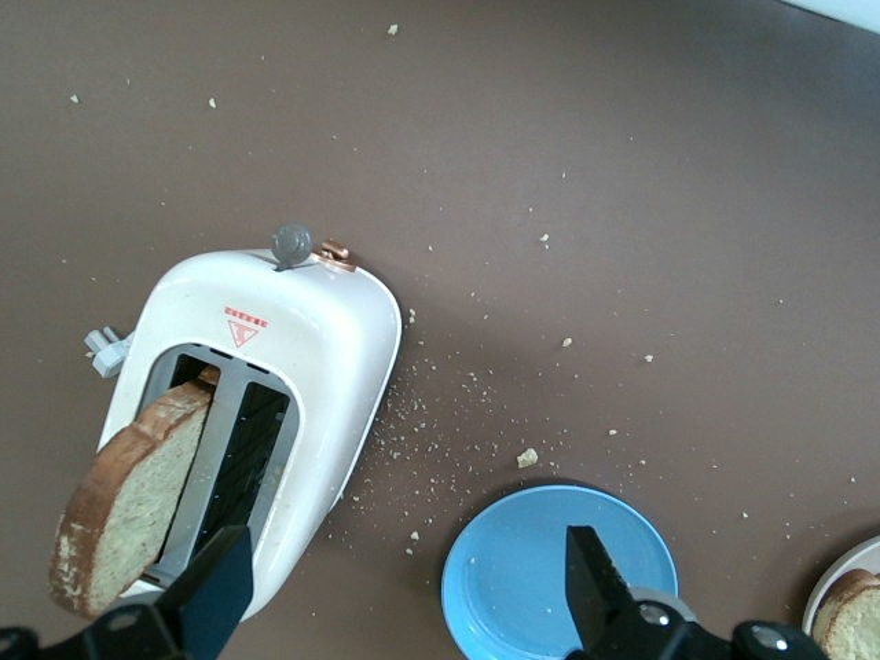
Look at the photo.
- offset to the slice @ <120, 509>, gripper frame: Left: 13.8 cm; down: 2.4 cm; forward: 7.5 cm
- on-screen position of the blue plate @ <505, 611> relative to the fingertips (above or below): Below
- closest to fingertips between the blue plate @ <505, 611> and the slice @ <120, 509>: The slice
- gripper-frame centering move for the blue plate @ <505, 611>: Right: 6.4 cm; down: 21.1 cm
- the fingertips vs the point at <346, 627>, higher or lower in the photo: Higher
